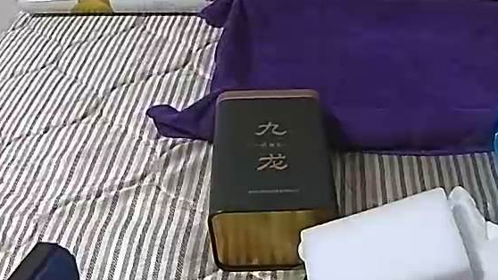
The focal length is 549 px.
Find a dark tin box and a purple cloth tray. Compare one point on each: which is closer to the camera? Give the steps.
Dark tin box: at (270, 177), depth ≈ 34.0 cm
Purple cloth tray: at (382, 70), depth ≈ 54.0 cm
Comparison: 34.0 < 54.0
Answer: dark tin box
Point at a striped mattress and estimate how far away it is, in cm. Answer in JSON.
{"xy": [106, 169], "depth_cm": 42.8}
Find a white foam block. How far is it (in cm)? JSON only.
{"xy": [384, 264], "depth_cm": 25.9}
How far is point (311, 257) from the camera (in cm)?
27.3
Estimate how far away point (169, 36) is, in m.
0.587
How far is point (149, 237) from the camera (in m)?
0.374
